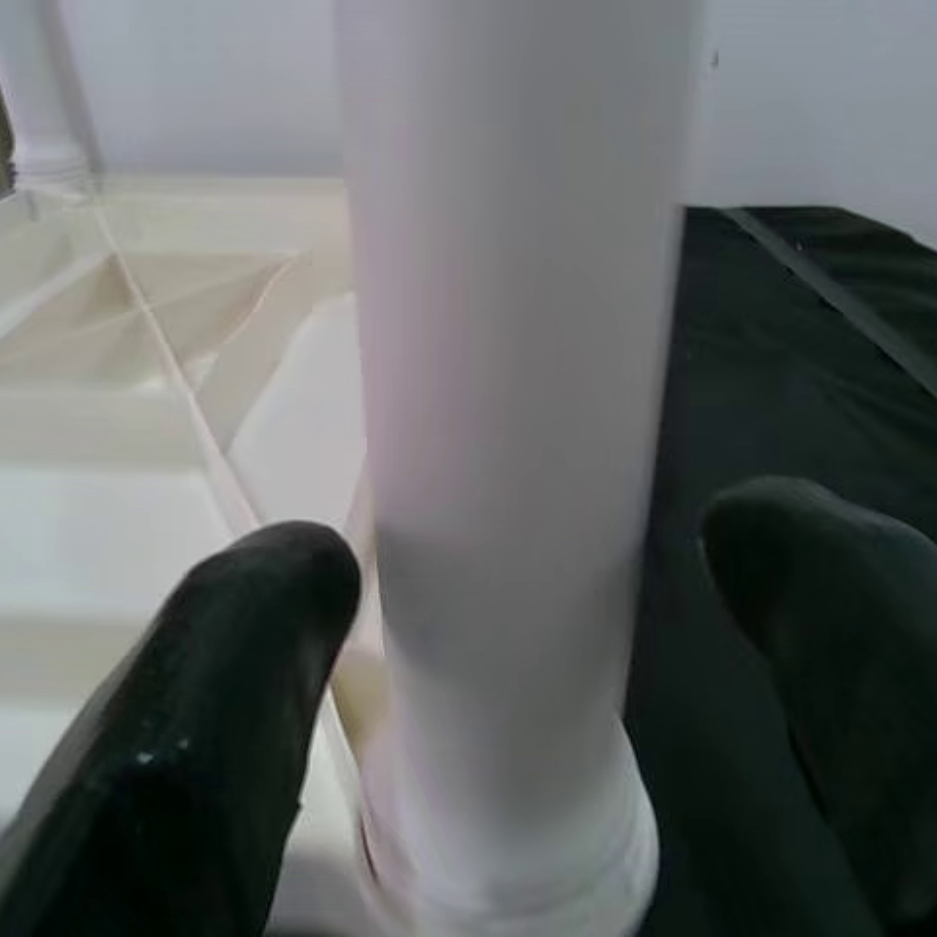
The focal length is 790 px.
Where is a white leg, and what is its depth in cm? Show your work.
Position in the image: (49, 161)
Edges: (3, 102), (61, 89)
Span in pixels = sqrt((61 - 3)^2 + (102 - 89)^2) = 59 px
True span ≈ 4.0 cm
Depth = focal length * true span / span in pixels = 790 * 4.0 / 59 = 53.6 cm
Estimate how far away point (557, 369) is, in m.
0.083
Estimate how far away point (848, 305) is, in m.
0.465
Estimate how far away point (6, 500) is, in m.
0.272
